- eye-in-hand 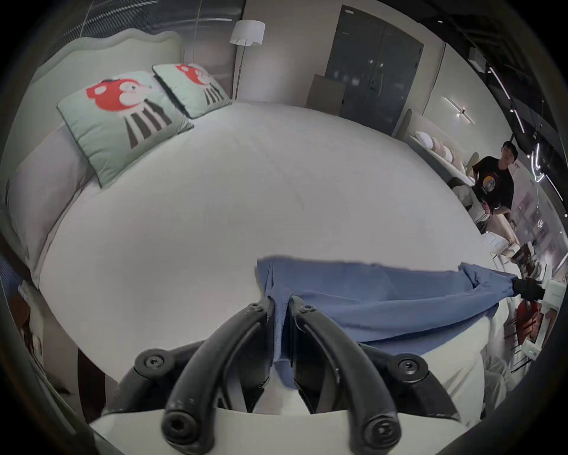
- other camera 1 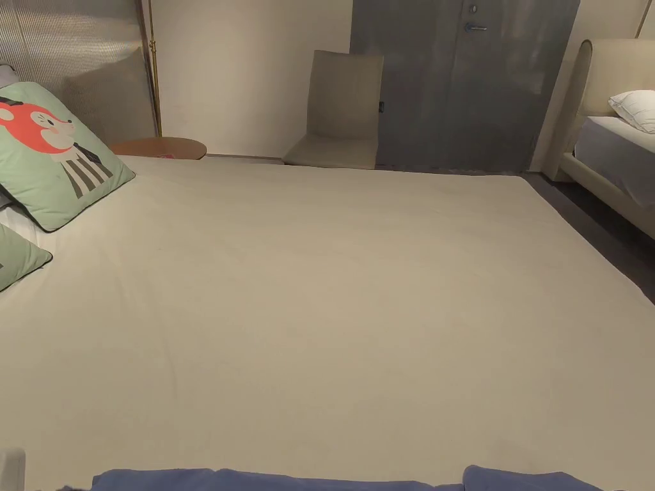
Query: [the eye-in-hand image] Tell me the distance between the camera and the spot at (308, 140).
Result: 535 mm.
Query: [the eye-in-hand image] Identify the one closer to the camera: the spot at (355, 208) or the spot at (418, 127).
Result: The spot at (355, 208).
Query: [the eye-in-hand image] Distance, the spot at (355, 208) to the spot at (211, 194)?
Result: 283 mm.
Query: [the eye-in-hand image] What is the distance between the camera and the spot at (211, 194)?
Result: 286 mm.
